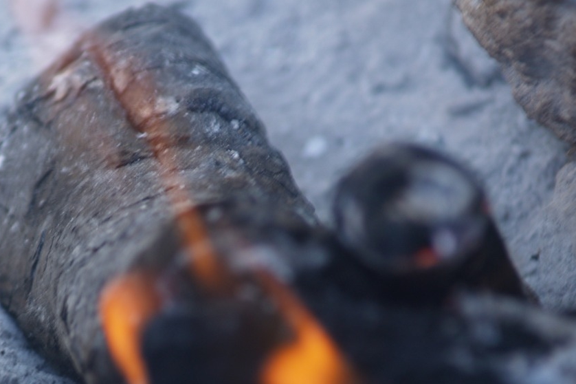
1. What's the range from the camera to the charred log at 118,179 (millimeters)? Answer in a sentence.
In camera coordinates, the charred log at 118,179 has a depth of 505 mm.
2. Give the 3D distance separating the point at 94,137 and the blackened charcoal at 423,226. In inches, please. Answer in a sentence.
The real-world distance between the point at 94,137 and the blackened charcoal at 423,226 is approximately 7.9 in.
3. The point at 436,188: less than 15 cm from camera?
No
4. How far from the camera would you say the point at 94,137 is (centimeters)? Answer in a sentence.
From where the picture was taken, the point at 94,137 is about 53.2 cm away.
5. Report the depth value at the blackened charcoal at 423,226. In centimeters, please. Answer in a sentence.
The blackened charcoal at 423,226 has a depth from the camera of 36.8 cm.
